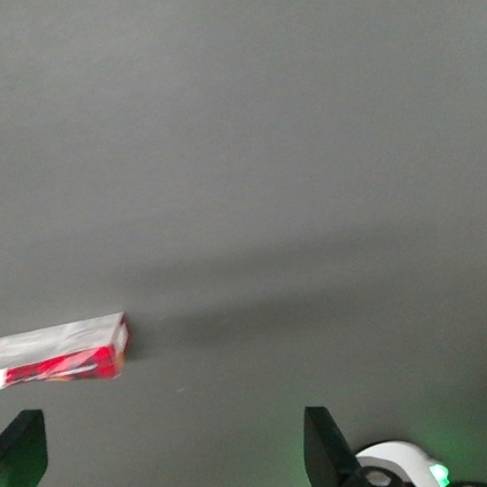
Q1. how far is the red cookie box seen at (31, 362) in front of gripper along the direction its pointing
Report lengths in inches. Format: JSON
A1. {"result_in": 12.4}

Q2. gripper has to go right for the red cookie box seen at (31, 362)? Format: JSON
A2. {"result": false}

